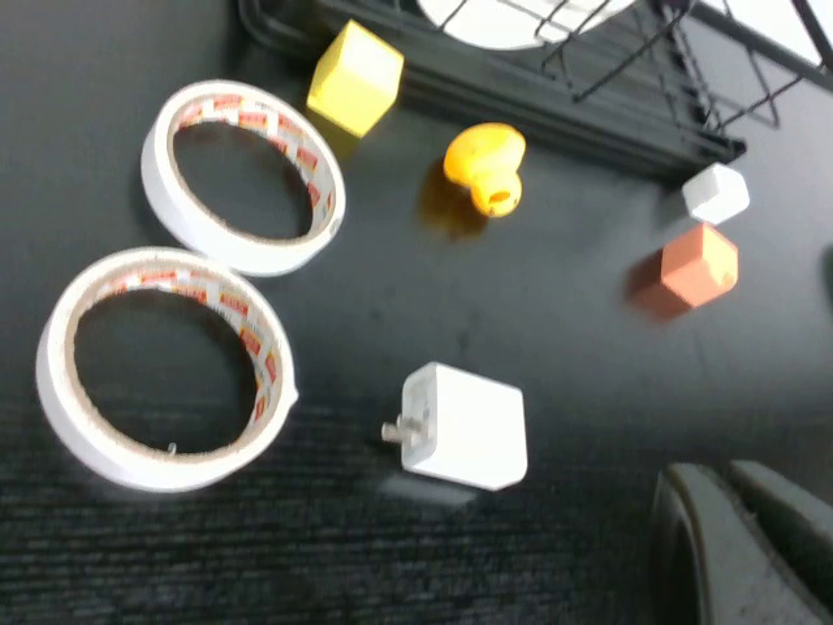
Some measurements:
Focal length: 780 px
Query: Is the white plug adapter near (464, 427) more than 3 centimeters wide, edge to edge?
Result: Yes
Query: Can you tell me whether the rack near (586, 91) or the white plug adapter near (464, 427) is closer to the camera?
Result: white plug adapter
